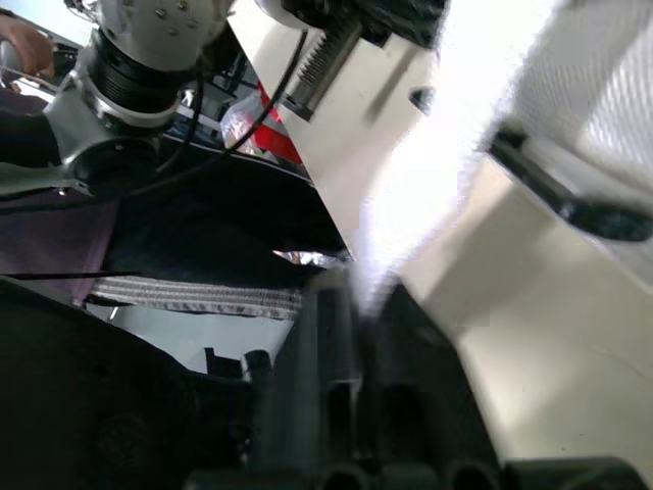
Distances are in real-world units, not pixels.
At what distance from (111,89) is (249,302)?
0.64 m

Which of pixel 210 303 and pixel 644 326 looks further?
pixel 210 303

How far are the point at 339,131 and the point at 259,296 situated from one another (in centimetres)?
65.9

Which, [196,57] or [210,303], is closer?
[196,57]

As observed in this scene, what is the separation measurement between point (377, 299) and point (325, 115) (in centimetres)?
18.6

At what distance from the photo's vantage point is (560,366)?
10.9 centimetres

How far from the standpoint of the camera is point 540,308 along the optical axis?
0.382 feet

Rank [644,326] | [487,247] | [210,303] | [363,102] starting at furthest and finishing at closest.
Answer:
[210,303] → [363,102] → [487,247] → [644,326]

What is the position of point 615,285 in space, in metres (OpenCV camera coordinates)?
(0.076, 0.010, 0.101)

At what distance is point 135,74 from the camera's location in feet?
0.73

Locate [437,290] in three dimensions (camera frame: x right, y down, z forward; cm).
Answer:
(4.2, 1.6, 14.8)

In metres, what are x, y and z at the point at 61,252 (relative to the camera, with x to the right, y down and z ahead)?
(-0.407, 0.007, 0.598)

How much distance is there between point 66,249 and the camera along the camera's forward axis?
1.966 feet

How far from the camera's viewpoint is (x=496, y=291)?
12.9cm

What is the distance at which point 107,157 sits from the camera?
267 millimetres

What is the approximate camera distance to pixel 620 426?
0.312 feet

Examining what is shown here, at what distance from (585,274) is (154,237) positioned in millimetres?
679

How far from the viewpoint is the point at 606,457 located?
0.05m

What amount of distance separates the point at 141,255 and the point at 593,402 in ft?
2.25

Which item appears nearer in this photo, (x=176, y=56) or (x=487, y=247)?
(x=487, y=247)

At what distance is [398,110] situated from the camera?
7.41 inches

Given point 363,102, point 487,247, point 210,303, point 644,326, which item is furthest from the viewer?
point 210,303

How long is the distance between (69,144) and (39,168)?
0.03 metres
